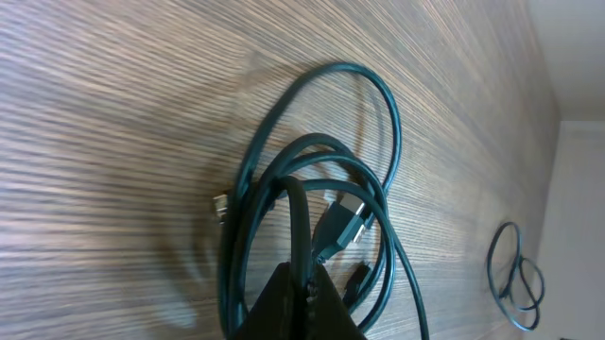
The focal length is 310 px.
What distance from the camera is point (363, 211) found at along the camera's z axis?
20.0 centimetres

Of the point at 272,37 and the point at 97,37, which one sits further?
the point at 272,37

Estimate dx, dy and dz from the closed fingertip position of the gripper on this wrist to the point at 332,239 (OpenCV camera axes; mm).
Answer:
(18, 7, 88)

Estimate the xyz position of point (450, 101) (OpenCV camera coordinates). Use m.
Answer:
(0.145, -0.068, 0.301)

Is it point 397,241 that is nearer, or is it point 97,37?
point 97,37

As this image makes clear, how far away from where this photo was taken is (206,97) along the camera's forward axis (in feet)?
0.42

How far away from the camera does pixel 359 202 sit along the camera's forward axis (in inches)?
7.71

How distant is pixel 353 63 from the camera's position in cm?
18.9

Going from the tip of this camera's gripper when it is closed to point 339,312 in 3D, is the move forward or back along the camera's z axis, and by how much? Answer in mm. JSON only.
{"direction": "back", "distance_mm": 31}

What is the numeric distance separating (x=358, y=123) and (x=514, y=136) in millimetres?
411

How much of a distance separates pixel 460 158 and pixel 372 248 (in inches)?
6.90

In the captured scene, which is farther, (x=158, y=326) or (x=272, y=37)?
(x=272, y=37)

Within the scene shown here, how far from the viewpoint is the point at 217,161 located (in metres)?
0.14

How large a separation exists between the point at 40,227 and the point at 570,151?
1023 mm

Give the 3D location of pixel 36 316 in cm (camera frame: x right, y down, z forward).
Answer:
(-8.6, 4.7, 9.8)

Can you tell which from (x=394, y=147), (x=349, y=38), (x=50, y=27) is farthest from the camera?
(x=394, y=147)

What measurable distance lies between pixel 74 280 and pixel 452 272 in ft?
1.21

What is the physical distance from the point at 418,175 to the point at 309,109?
0.14 m

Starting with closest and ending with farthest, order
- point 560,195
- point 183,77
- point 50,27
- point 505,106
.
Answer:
point 50,27
point 183,77
point 505,106
point 560,195

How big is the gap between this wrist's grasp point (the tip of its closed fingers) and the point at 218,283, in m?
0.05

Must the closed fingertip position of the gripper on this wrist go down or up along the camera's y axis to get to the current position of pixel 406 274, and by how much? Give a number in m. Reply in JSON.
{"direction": "down", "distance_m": 0.056}

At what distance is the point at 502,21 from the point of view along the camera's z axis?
1.245 feet

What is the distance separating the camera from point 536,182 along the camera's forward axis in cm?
65.5

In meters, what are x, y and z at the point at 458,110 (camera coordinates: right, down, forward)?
(0.160, -0.062, 0.316)

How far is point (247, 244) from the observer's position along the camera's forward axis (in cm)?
13.4

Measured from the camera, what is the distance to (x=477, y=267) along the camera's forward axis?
1.396 feet

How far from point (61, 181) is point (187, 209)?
4.4 cm
